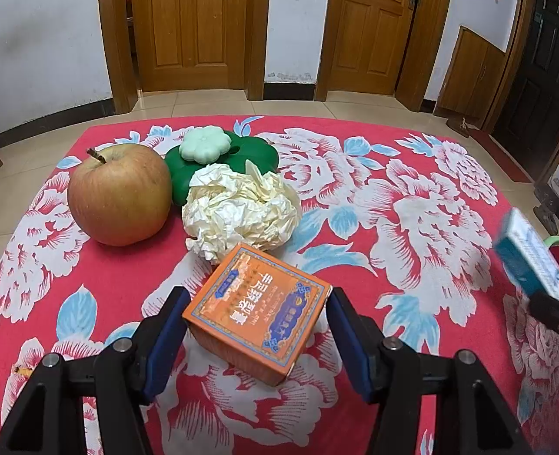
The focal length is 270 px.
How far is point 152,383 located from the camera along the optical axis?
64 mm

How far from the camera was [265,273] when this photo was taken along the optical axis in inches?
4.39

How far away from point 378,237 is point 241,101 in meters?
1.645

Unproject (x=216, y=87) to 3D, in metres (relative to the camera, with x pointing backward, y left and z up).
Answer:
(-1.682, 0.438, 0.996)

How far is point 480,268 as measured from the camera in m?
0.181

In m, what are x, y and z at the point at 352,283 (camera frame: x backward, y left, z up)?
(-0.164, -0.047, -0.035)

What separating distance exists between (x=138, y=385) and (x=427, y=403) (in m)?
0.148

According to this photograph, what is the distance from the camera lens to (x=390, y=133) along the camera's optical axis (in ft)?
1.029

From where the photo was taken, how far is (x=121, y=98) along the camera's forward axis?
135.1 cm

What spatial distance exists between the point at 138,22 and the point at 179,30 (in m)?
0.315

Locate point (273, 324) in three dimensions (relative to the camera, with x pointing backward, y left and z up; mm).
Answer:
(-97, 2, -37)

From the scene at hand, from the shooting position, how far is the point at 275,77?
5.016 feet

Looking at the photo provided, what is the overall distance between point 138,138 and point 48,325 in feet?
0.706

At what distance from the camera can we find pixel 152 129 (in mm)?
269

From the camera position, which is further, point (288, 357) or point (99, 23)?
point (99, 23)

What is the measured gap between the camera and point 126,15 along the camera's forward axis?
3.585ft

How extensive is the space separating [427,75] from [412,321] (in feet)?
7.428

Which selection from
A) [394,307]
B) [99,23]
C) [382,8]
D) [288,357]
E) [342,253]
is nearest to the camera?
[288,357]

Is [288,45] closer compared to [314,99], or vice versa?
[288,45]

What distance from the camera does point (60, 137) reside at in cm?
122.4

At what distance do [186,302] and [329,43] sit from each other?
1806mm

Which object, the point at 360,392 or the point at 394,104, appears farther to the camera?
the point at 394,104

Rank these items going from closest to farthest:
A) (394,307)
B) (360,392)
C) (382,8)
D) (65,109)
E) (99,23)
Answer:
(360,392) → (394,307) → (99,23) → (65,109) → (382,8)
